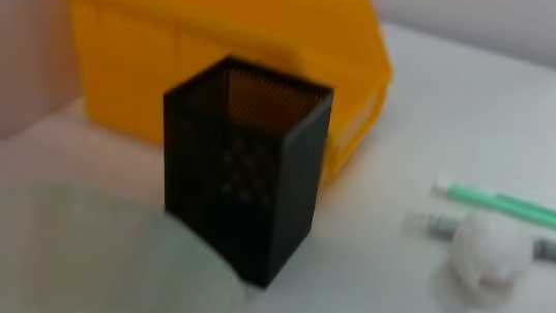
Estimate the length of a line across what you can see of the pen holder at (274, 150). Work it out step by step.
Real size ≈ 9.7 cm
Edges: (164, 157), (317, 185)
Apparent size = sqrt((317 - 164)^2 + (185 - 157)^2) = 156 px
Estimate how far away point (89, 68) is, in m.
0.462
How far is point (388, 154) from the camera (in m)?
0.536
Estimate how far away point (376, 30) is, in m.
0.502
